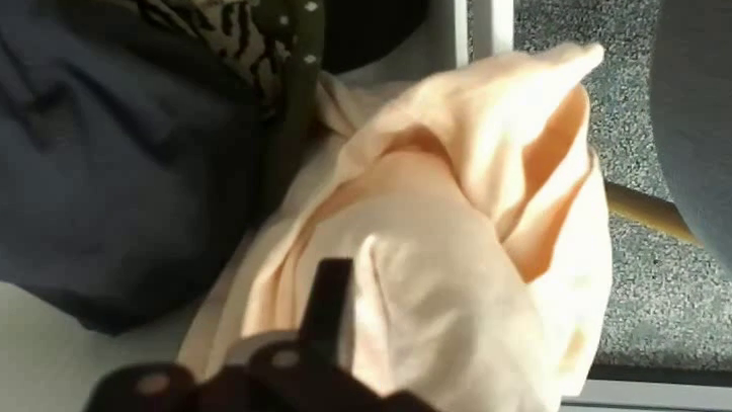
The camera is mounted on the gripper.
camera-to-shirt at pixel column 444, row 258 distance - 19 centimeters
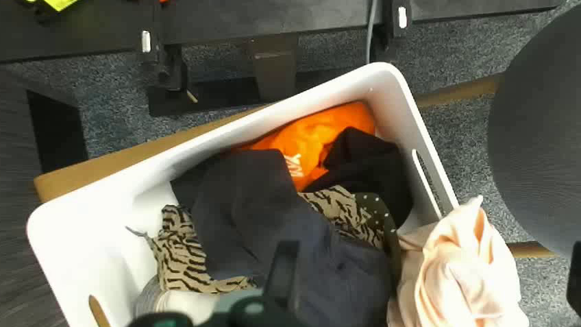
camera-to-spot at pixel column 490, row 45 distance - 127 centimeters
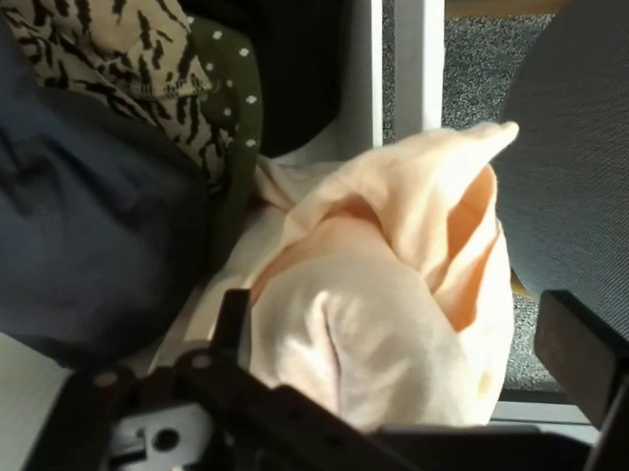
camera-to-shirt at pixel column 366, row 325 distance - 15 centimeters
